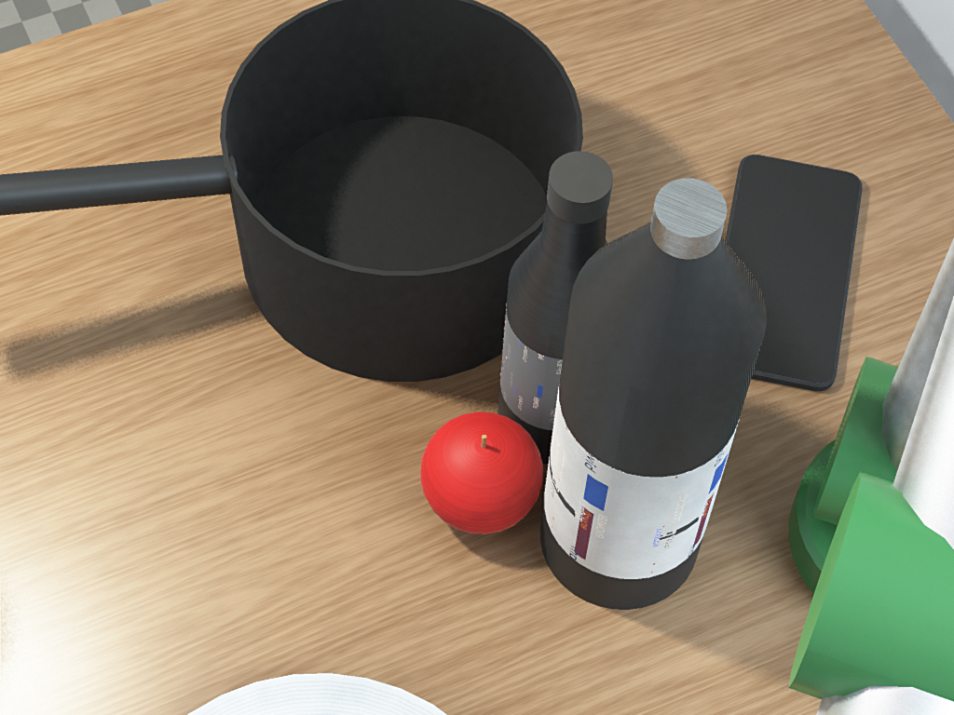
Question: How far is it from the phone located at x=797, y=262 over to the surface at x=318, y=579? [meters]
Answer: 0.347 meters

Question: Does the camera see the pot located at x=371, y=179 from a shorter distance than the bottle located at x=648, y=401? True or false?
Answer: false

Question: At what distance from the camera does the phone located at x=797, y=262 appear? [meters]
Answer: 1.137 meters

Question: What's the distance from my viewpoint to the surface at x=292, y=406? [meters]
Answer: 1.085 meters

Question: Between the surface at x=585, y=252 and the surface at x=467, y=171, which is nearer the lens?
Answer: the surface at x=585, y=252

